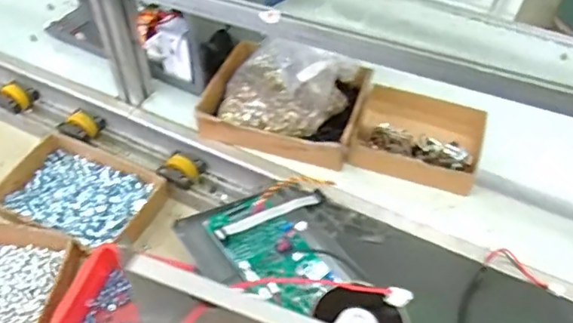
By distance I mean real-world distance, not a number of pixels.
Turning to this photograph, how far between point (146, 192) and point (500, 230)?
1.632 ft

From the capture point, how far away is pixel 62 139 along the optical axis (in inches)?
34.37

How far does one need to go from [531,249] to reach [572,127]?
21.6 cm

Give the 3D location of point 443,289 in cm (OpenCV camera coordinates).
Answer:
(18.6, 15.1, 64.4)

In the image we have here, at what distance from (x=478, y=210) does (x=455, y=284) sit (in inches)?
5.23

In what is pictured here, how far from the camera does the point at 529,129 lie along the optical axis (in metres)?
0.817

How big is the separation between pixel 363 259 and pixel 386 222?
0.202 feet

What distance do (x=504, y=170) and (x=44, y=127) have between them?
765 mm

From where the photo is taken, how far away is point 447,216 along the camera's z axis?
72.6cm

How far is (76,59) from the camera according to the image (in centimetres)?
98.9

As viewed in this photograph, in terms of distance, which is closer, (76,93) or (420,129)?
(420,129)

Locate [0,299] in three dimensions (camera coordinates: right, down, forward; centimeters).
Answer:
(-37.3, 17.9, 71.0)

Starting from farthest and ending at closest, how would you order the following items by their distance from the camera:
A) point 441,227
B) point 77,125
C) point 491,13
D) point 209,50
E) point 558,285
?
point 491,13 > point 77,125 > point 209,50 > point 441,227 > point 558,285

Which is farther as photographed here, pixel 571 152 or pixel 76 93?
pixel 76 93

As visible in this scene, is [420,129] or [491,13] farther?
[491,13]

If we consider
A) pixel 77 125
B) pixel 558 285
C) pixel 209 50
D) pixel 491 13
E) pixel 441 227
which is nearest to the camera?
pixel 558 285

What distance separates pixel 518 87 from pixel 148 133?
0.573 metres

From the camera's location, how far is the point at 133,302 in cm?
72.3

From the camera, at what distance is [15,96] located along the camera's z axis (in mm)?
925

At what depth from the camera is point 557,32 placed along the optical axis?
3.320 ft

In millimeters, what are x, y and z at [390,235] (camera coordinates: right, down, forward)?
(132, 94, 688)

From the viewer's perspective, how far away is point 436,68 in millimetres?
509

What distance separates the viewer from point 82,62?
100.4 centimetres
